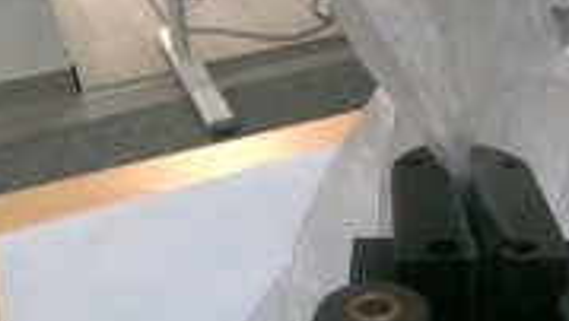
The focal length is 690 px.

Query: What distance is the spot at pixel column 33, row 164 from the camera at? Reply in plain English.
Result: Maybe 1.589m.
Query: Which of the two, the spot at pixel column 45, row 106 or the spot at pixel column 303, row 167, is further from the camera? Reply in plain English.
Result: The spot at pixel column 45, row 106 is deeper.
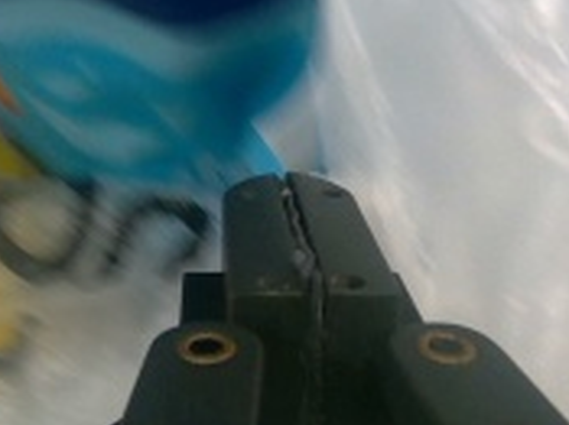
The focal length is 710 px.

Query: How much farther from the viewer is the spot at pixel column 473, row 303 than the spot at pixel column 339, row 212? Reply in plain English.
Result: About 0.059m.
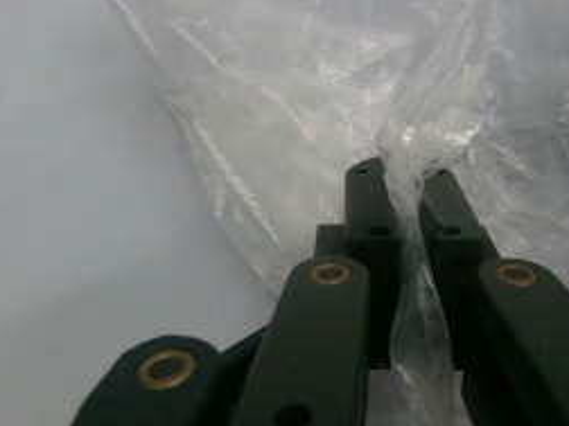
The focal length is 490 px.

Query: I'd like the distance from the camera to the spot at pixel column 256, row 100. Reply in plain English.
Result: Roughly 0.112m.
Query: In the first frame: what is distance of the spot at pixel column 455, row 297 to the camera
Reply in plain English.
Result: It's 0.082m away.
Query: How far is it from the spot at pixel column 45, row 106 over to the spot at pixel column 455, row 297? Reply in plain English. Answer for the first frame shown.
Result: It comes to 1.787m.
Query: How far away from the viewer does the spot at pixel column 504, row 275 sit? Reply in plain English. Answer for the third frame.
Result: Looks like 0.070m.
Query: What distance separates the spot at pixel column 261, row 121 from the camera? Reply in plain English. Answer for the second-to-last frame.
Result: Approximately 0.105m.
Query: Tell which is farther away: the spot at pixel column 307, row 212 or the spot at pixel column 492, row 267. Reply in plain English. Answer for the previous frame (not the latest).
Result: The spot at pixel column 492, row 267, I'd say.
